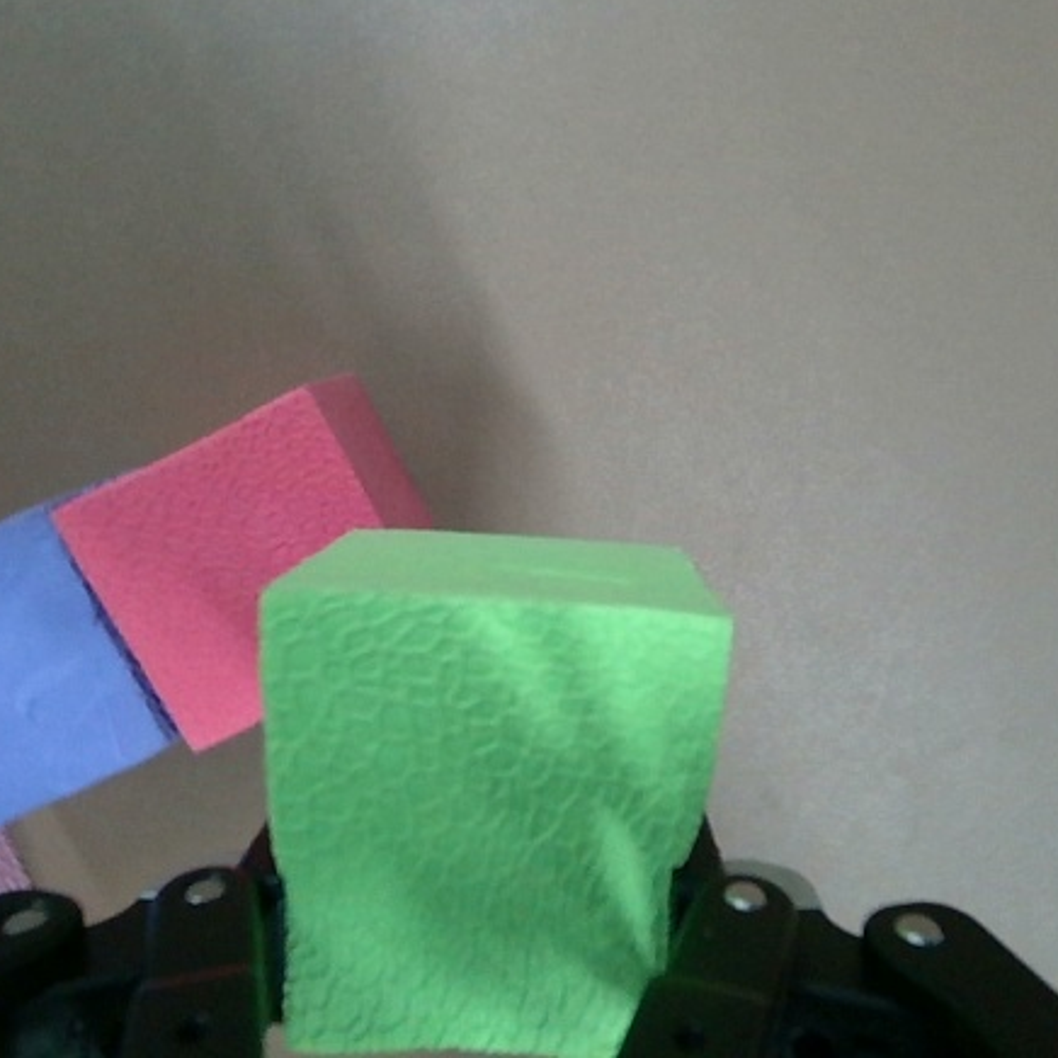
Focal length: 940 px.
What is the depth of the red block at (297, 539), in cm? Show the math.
Real size ≈ 7.2 cm
Endpoints: (122, 634), (408, 480)
Size in pixels = √((408 - 122)² + (634 - 480)²) = 325 px
Distance = focal length × real size / size in pixels = 940 × 7.2 / 325 = 20.8 cm
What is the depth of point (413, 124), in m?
0.23
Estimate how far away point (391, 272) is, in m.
0.24
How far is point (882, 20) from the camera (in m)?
0.23
